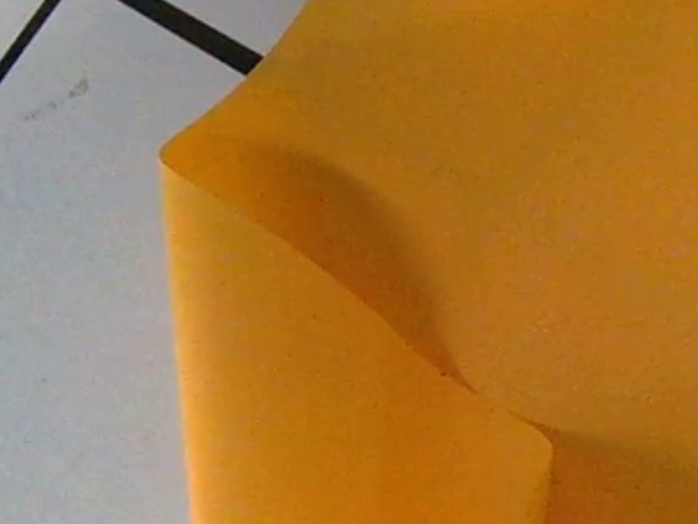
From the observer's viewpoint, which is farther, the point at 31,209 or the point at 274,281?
the point at 31,209

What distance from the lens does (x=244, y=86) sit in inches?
5.61

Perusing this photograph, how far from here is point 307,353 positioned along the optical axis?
11.7 centimetres

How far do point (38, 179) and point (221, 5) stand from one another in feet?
0.134

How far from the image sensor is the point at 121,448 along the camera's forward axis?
130 millimetres

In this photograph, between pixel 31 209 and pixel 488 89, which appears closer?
pixel 488 89

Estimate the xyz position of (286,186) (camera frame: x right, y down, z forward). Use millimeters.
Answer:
(-8, -10, 130)

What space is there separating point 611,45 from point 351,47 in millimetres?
39

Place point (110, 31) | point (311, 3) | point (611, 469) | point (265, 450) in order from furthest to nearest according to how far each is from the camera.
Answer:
1. point (110, 31)
2. point (311, 3)
3. point (265, 450)
4. point (611, 469)

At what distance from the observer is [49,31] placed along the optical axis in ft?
0.564

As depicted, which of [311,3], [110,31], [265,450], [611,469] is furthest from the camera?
[110,31]

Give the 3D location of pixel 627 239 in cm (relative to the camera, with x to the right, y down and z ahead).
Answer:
(3.2, -0.3, 10.2)

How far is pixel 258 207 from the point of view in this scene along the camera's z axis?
130 millimetres

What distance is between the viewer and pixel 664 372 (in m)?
0.095

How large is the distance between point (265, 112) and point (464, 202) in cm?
3.8

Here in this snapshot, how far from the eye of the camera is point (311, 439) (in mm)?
113

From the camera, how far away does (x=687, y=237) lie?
0.324ft

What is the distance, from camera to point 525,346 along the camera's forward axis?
10.4 cm

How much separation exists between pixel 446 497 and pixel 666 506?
25 mm

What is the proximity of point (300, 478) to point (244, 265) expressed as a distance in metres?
0.030

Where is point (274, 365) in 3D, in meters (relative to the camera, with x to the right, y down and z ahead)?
(-0.009, 0.013, 0.118)

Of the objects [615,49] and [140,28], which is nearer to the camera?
[615,49]
